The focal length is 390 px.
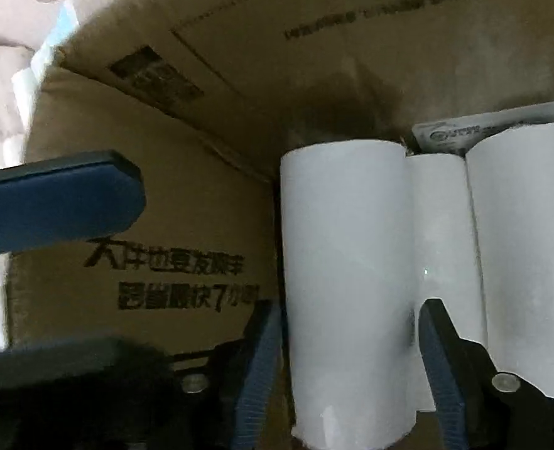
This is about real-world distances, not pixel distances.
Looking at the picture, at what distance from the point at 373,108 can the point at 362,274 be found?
64 mm

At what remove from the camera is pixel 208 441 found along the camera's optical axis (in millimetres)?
67

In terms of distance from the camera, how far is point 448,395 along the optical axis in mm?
75

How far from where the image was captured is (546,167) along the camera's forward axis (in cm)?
12.1

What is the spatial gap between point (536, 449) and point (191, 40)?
128mm

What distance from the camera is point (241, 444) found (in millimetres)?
72

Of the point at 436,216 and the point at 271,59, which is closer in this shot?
the point at 271,59

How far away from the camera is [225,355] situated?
0.093 meters

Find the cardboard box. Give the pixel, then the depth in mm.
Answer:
(232, 48), 107 mm

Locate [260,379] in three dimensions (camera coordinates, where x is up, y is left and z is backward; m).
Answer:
(-0.039, 0.005, -0.093)

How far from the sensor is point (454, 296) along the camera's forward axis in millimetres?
138

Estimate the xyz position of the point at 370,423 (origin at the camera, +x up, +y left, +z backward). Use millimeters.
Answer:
(-65, -28, -112)

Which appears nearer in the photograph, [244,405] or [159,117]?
[244,405]

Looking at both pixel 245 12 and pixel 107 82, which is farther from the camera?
pixel 107 82

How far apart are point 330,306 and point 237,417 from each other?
0.190ft

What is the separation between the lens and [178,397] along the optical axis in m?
0.074

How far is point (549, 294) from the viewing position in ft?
0.376

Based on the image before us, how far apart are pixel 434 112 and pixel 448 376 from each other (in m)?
0.103
